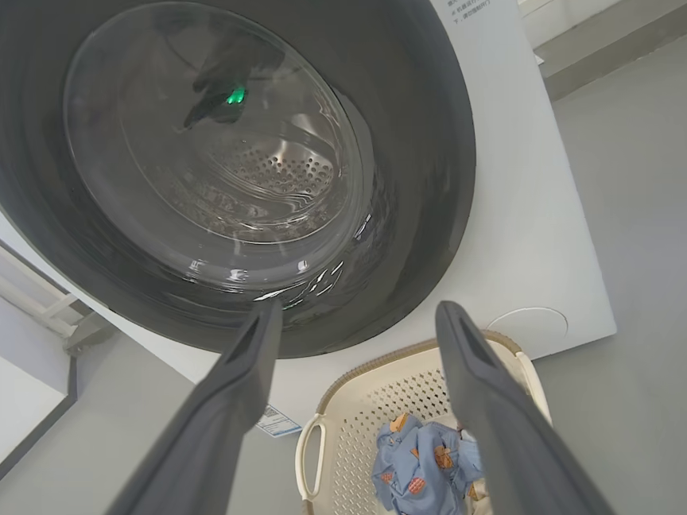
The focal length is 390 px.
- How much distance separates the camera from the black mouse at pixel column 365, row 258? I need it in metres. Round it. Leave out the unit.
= Can't see any black mouse
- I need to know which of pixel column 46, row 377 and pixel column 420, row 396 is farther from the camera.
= pixel column 46, row 377
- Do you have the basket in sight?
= Yes
